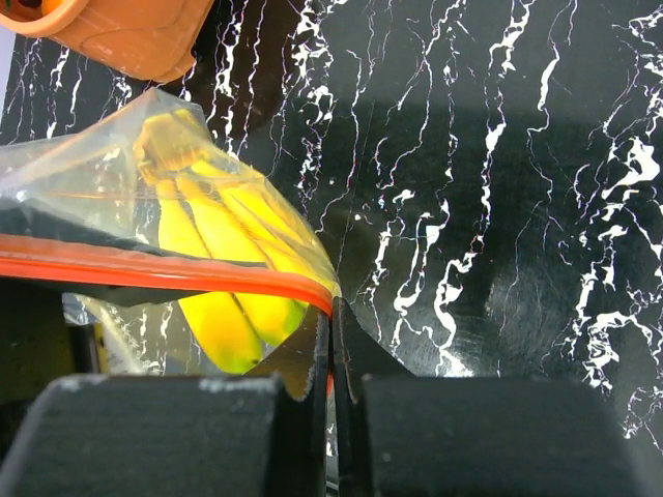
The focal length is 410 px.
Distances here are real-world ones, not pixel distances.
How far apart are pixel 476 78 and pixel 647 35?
0.471 ft

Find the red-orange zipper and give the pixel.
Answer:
(156, 267)

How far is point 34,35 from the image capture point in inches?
14.40

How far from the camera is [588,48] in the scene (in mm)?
366

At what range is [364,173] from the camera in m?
0.432

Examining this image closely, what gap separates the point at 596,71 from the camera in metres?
0.364

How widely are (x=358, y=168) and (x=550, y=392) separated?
413 millimetres

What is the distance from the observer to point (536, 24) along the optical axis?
0.381 meters

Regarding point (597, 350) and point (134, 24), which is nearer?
point (597, 350)

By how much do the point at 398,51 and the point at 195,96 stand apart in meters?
0.256

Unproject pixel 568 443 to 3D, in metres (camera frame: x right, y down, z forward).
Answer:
(0.018, 0.015, 0.031)

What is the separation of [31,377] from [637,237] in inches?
16.80

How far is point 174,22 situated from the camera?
17.48 inches

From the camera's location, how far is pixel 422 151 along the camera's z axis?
41.3 cm

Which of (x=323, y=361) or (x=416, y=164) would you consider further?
(x=416, y=164)

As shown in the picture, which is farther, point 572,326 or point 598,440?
point 572,326

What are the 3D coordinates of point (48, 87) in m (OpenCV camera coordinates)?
(-0.425, -0.245, 0.592)

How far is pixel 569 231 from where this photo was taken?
1.205ft
